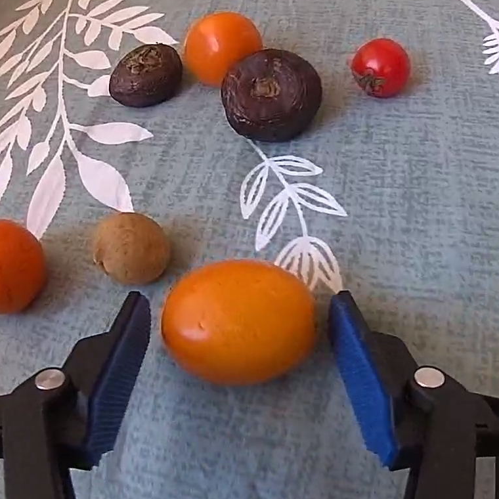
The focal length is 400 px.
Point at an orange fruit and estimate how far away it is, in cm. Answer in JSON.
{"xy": [234, 322], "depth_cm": 9.9}
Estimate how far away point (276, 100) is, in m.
0.158
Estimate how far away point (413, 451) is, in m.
0.060
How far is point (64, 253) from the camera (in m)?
0.161
